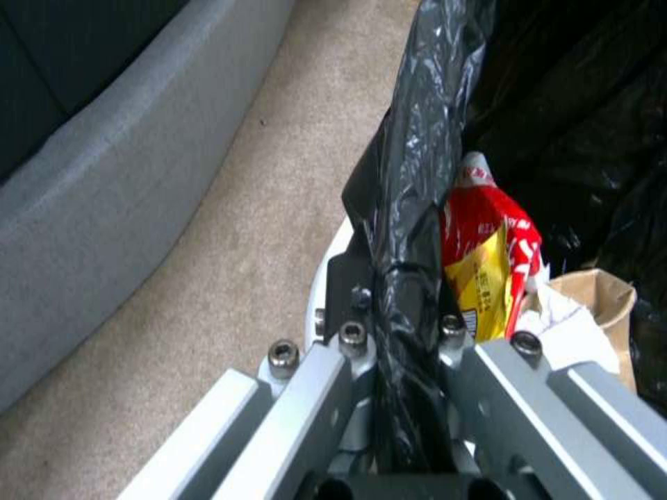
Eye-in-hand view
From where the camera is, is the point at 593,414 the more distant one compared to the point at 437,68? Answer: No.
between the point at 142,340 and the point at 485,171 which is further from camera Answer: The point at 142,340.
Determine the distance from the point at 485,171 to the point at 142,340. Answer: 0.417 meters.
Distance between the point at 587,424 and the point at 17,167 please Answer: 0.397 meters.
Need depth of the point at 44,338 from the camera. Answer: 0.358 meters.
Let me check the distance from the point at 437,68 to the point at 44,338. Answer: 0.440 meters.
